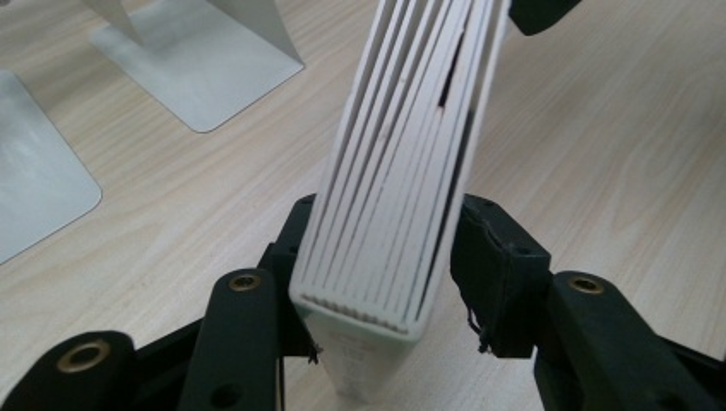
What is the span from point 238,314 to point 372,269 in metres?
0.024

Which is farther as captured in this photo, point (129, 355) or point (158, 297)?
point (158, 297)

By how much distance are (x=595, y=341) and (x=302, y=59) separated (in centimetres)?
24.7

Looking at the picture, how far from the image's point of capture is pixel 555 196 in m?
0.207

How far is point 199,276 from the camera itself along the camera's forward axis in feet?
0.577

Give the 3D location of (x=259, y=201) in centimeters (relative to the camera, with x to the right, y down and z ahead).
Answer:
(-5.5, -0.2, 19.8)

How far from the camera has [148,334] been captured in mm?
162

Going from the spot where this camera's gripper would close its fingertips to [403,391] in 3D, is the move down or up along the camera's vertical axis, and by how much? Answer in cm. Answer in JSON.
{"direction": "down", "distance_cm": 7.0}

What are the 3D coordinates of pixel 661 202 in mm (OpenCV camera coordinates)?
(168, -2, 208)

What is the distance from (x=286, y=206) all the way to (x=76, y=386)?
0.490 ft

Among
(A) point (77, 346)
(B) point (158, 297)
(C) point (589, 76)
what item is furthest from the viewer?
(C) point (589, 76)

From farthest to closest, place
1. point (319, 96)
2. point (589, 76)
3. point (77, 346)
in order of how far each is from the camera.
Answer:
1. point (589, 76)
2. point (319, 96)
3. point (77, 346)

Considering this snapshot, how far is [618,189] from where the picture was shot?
0.693 ft

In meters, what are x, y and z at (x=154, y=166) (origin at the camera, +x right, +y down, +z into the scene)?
(-0.116, -0.022, 0.206)

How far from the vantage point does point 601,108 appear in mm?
243

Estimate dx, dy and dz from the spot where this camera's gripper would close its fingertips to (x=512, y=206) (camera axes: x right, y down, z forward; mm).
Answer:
(72, -7, 90)

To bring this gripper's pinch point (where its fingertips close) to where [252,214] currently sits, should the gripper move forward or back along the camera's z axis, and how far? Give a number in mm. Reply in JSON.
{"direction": "forward", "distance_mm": 80}

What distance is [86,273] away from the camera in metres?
0.174

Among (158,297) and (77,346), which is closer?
(77,346)

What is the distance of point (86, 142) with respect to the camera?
21.3 cm

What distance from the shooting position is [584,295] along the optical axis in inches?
2.61

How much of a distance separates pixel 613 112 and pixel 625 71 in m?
0.047

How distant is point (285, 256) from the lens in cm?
7.5

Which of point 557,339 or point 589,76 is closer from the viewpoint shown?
point 557,339

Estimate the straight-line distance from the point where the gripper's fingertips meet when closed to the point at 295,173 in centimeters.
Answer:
10.9

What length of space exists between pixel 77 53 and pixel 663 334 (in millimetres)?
381

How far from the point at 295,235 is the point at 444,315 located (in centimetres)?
11.4
